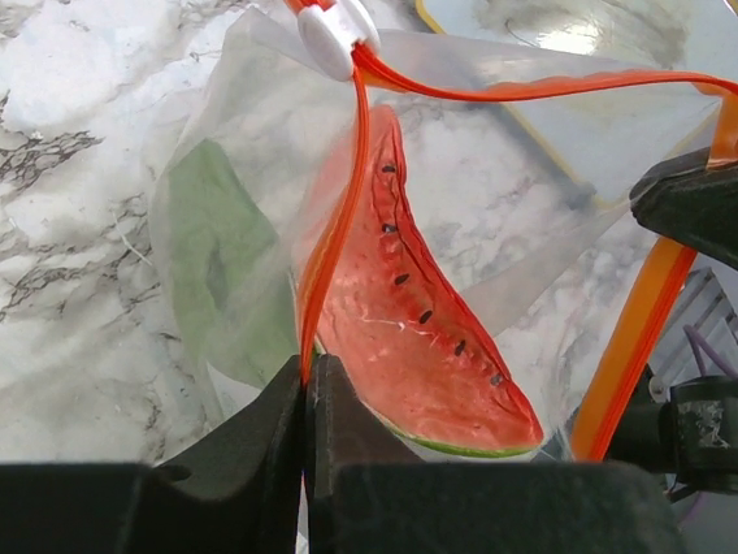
Input: I need to know which is nearer the camera, the point at column 602, row 325 or the point at column 191, row 406.
Output: point at column 191, row 406
Input: I need to know which is nearer the camera, the point at column 711, row 518 or the point at column 95, row 9.
Output: point at column 95, row 9
Input: What is the depth value of the point at column 584, row 21 (millimeters)?
Output: 549
Input: What's the depth of the point at column 555, row 393 in this frame (millimeters)?
Output: 532
Input: how far is it the point at column 711, row 518 to the point at column 584, row 21
I need it in millimeters.
Output: 528
Input: i need the depth for the point at column 564, row 165
I need it in millimeters.
Output: 596
Input: dist the point at column 191, row 406 to the point at column 95, row 9 (millimeters)?
Output: 279
